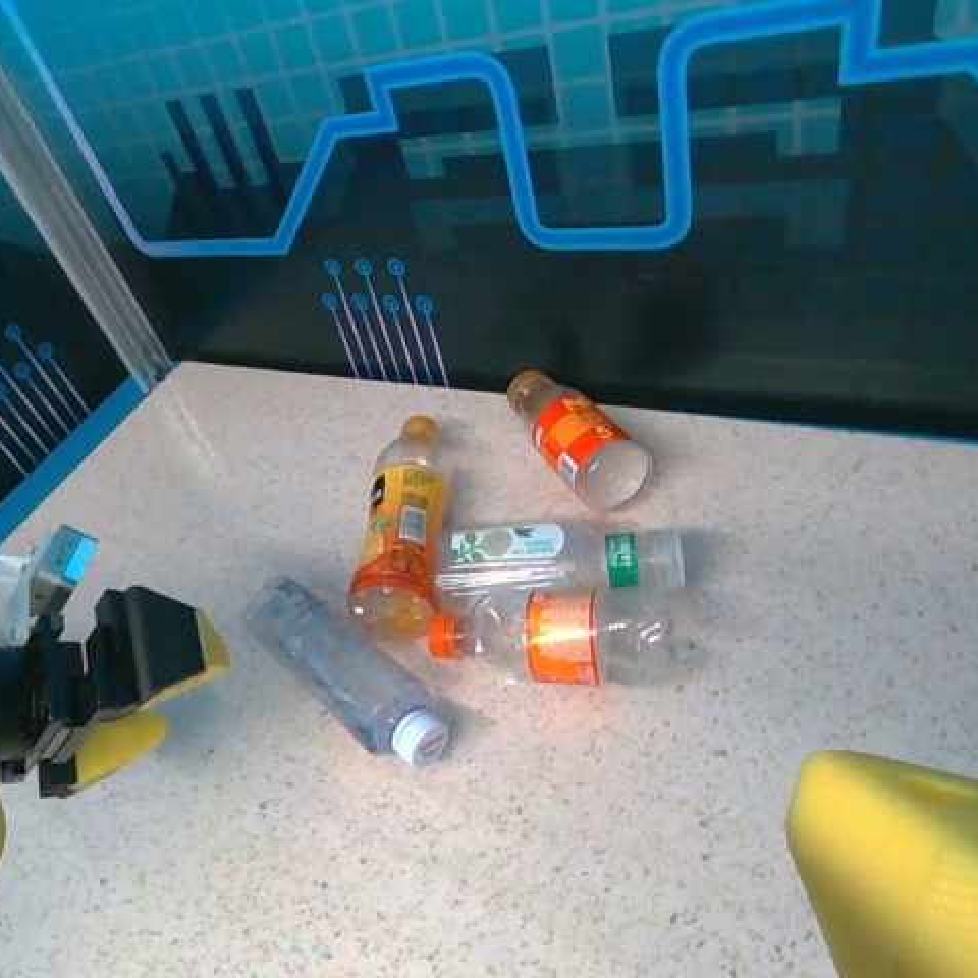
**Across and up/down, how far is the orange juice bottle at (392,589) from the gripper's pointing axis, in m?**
right: 0.005 m, down: 0.222 m

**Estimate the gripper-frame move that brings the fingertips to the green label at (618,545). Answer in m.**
right: 0.150 m, down: 0.183 m, forward: 0.380 m

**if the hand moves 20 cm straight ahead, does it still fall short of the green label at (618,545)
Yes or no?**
yes

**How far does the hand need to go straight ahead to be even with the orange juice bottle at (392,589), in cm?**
38.8 cm

